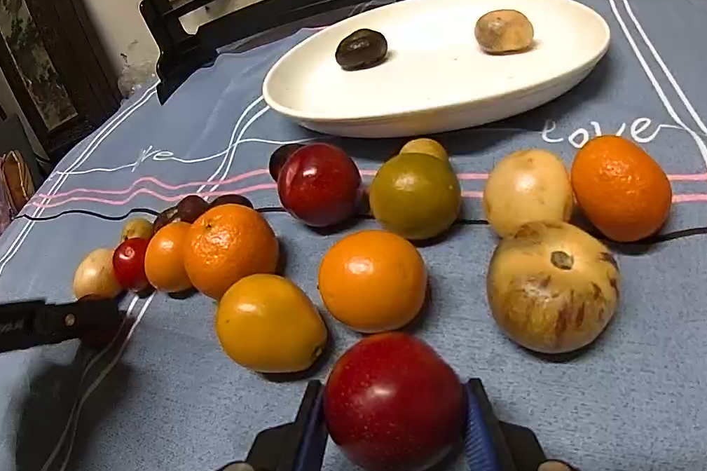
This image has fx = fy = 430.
depth from camera for the dark fruit at (359, 51)
(Unit: inches) Write numbers in words.

Twelve inches

Please tell me the depth of the glossy dark-red round fruit at (394, 402) as seen from the camera. (Unit: inches) Write numbers in words.

Four inches

Estimate the camera's range to the white oval plate at (436, 83). (Unit: inches) Write numbers in words.

Eleven inches

3 inches wide hole, the glossy dark-red round fruit at (394, 402) pass or not
Return a boolean.

True

Camera-to-tan fruit at (553, 279) range? (Unit: inches) Write numbers in words.

Five inches

